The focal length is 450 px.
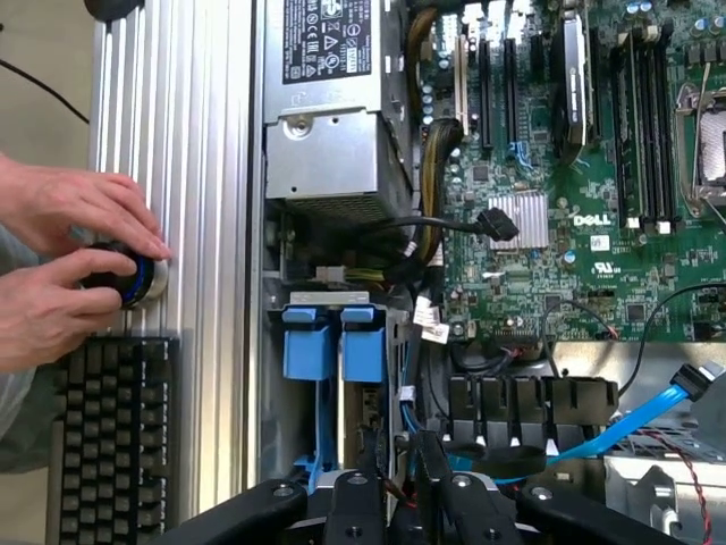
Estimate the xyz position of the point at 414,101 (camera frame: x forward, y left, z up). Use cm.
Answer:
(37.9, -4.5, 15.0)

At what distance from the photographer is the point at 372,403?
23.8cm

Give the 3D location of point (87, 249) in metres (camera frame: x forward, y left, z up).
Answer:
(0.379, 0.235, 0.024)

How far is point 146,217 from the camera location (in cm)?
43.1

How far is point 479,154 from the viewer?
0.370 m

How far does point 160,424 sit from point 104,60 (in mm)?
395

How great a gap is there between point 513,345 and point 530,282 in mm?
52

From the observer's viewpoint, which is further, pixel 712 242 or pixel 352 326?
pixel 712 242

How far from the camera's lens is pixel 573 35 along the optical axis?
0.292m

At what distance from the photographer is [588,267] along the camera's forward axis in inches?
13.55

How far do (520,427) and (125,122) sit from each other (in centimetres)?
48.1

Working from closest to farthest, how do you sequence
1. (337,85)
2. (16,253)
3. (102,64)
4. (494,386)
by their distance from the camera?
(337,85) → (494,386) → (16,253) → (102,64)

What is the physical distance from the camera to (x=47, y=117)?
59.01 inches

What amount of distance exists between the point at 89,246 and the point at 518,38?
413mm

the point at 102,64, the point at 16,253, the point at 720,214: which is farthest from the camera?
the point at 102,64

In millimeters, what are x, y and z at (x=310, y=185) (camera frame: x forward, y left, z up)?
(241, 28, 50)

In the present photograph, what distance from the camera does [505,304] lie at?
1.167 feet

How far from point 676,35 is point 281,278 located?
1.163 feet

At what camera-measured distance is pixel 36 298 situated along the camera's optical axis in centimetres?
34.6

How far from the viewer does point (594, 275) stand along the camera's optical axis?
343 mm

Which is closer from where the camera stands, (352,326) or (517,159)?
(352,326)

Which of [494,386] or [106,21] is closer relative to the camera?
[494,386]

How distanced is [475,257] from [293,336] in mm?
183
